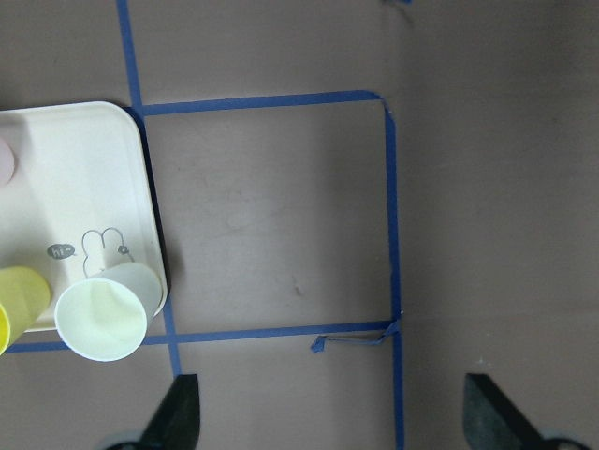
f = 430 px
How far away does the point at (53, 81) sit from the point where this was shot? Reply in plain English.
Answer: I'd estimate 406 millimeters.
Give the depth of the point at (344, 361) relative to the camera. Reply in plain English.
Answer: Around 469 millimeters.
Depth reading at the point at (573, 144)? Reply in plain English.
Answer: 423 millimeters, roughly.
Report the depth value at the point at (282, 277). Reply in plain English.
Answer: Around 449 millimeters.
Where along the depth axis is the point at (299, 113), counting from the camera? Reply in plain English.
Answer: It's roughly 414 millimeters from the lens.
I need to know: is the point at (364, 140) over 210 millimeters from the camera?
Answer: yep
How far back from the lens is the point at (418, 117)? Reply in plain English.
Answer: Maybe 416 millimeters.
